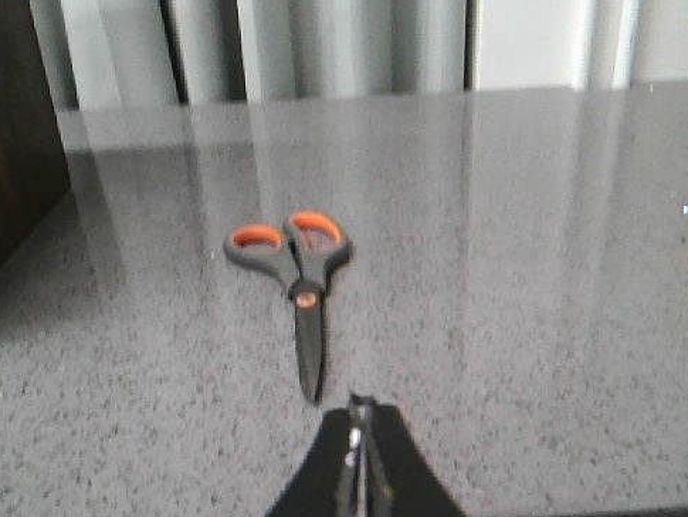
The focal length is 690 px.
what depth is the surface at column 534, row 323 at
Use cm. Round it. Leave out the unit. 37
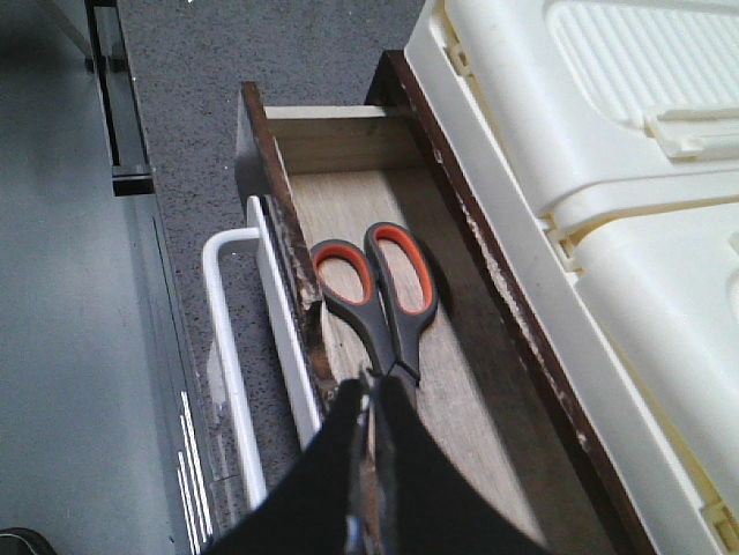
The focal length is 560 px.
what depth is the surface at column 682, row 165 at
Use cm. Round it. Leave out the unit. 24
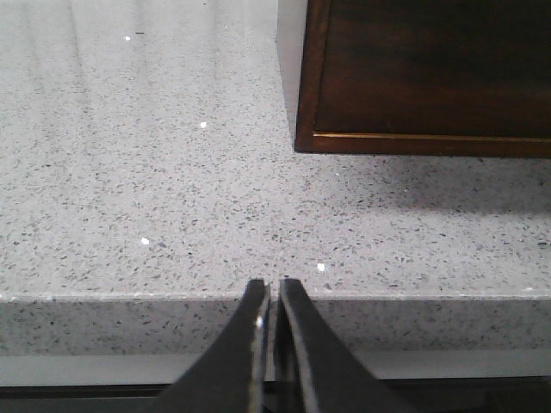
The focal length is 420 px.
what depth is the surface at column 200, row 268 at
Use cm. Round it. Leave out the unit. 20
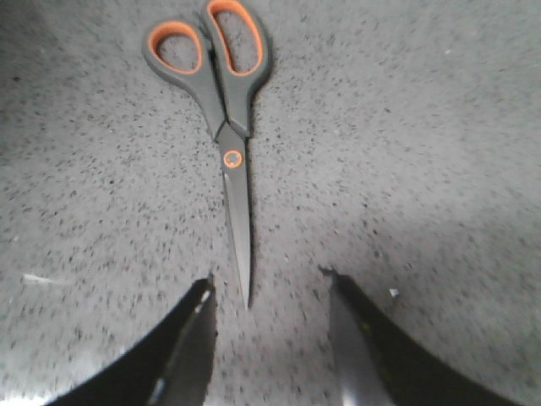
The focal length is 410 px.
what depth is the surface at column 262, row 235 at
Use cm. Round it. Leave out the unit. 24
